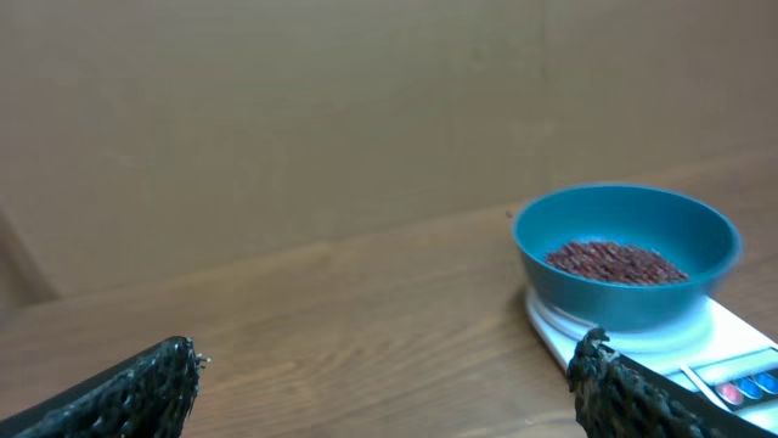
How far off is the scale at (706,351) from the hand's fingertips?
330 mm
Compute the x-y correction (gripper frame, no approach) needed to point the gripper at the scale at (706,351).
245 mm to the right / 155 mm down
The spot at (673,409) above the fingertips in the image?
no
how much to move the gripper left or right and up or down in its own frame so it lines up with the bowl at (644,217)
250 mm to the right / 98 mm down
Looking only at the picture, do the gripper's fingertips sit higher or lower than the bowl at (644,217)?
lower
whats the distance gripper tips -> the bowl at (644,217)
390 mm
